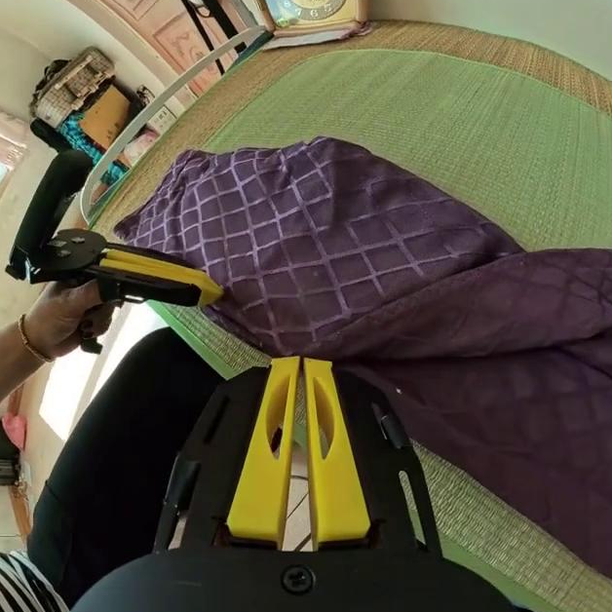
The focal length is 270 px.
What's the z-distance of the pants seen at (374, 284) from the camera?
Approximately 0.207 m
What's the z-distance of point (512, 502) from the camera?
Approximately 0.114 m
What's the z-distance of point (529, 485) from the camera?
Approximately 0.114 m
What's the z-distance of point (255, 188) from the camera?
Approximately 0.288 m
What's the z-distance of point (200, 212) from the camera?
Approximately 0.314 m
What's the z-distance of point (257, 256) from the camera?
Approximately 0.261 m
